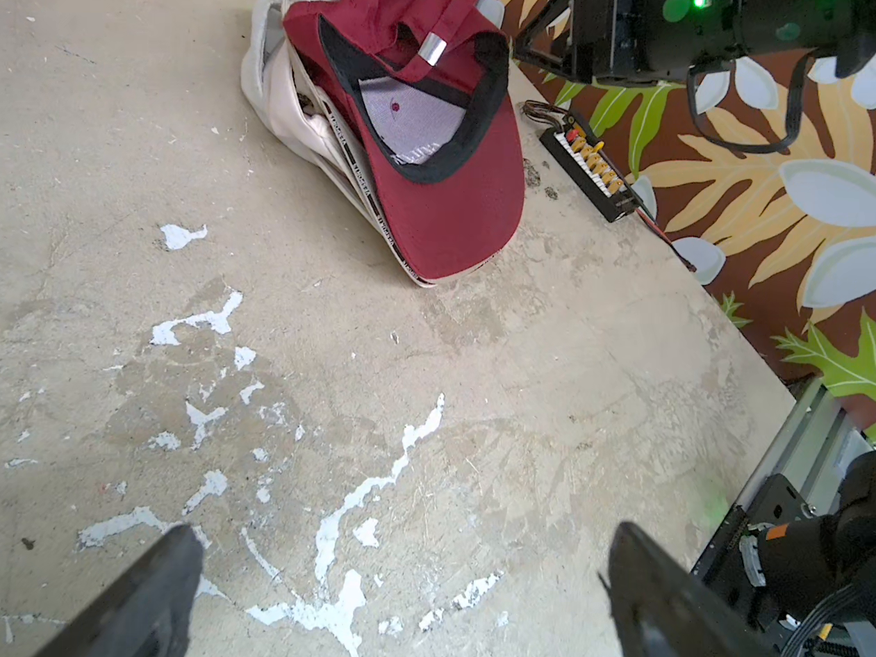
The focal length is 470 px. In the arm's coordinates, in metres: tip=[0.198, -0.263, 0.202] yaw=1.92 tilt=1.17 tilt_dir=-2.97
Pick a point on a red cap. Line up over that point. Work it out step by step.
Red cap: pixel (403, 51)
Where the gripper would land: (259, 630)
Offset right in the picture ≈ 0.036 m
Offset up in the picture ≈ 0.402 m
Picture right, in the arm's axes = (cos(yaw), sin(yaw)) = (cos(1.92), sin(1.92)) = (-0.342, 0.940)
Picture up, in the arm's axes = (-sin(yaw), cos(yaw)) = (-0.940, -0.342)
Move = offset right × picture right + offset up × picture up = 0.036 × (-0.342, 0.940) + 0.402 × (-0.940, -0.342) = (-0.390, -0.104) m
New position = tip + move = (0.198, -0.263) + (-0.390, -0.104) = (-0.192, -0.367) m
Distance to move = √((-0.390)² + (-0.104)²) = 0.404 m
Lined up before moving (within 0.02 m)? 0.404 ≥ 0.02, so no
